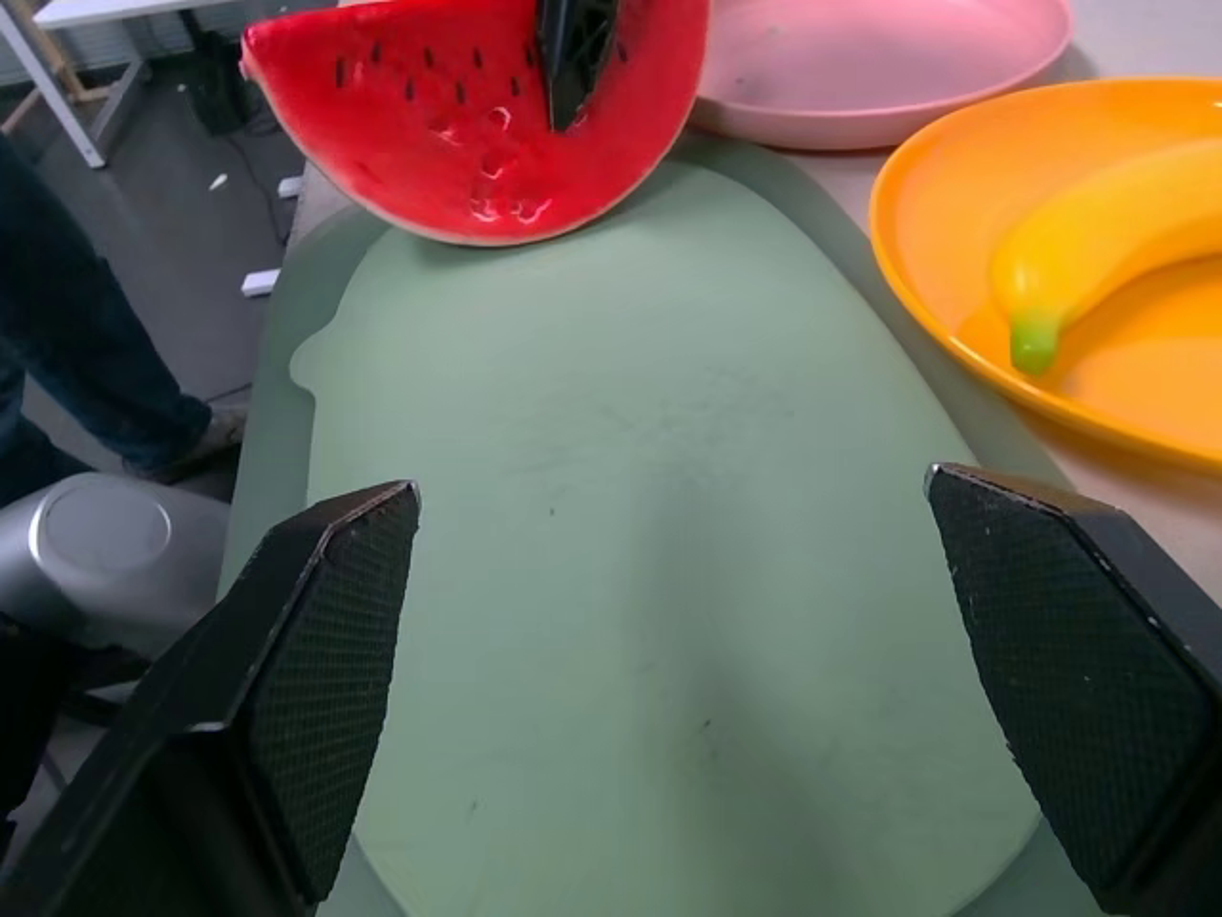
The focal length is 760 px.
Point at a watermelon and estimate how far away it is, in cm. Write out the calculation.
Pixel: (413, 100)
Edges: (281, 122), (682, 122)
Span in the image = 682 - 281 = 401 px
True span ~ 13.6 cm
Distance = focal length * true span / span in the image = 760 * 13.6 / 401 = 25.8 cm
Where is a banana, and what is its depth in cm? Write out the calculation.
Pixel: (1142, 214)
Edges: (1073, 185), (1136, 278)
Span in the image = sqrt((1136 - 1073)**2 + (278 - 185)**2) = 112 px
True span ~ 3.4 cm
Distance = focal length * true span / span in the image = 760 * 3.4 / 112 = 23.1 cm
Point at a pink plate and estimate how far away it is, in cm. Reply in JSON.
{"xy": [804, 75], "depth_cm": 35.5}
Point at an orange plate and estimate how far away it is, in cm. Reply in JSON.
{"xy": [1135, 381], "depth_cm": 20.5}
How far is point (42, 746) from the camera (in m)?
0.327
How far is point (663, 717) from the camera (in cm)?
16.1
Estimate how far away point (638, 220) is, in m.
0.288
